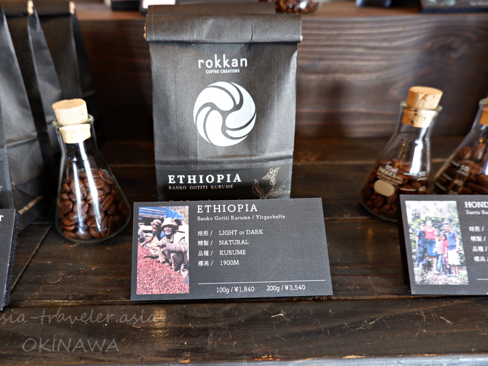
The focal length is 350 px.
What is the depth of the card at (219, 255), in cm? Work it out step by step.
Endpoints: (132, 251), (327, 246)
True size: about 11.2 cm
Apparent size = sqrt((327 - 132)^2 + (251 - 246)^2) = 195 px
Distance = focal length * true size / apparent size = 350 * 11.2 / 195 = 20.1 cm
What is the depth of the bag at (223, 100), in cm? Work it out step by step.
Endpoints: (222, 3), (222, 199)
True size: about 13.3 cm
Apparent size = 199 - 3 = 196 px
Distance = focal length * true size / apparent size = 350 * 13.3 / 196 = 23.8 cm
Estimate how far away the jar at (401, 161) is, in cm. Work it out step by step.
Endpoints: (440, 90), (381, 217)
True size: about 9.8 cm
Apparent size = sqrt((440 - 381)^2 + (217 - 90)^2) = 140 px
Distance = focal length * true size / apparent size = 350 * 9.8 / 140 = 24.5 cm
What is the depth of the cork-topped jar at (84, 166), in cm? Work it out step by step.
Endpoints: (81, 98), (84, 243)
True size: about 9.6 cm
Apparent size = sqrt((84 - 81)^2 + (243 - 98)^2) = 145 px
Distance = focal length * true size / apparent size = 350 * 9.6 / 145 = 23.2 cm
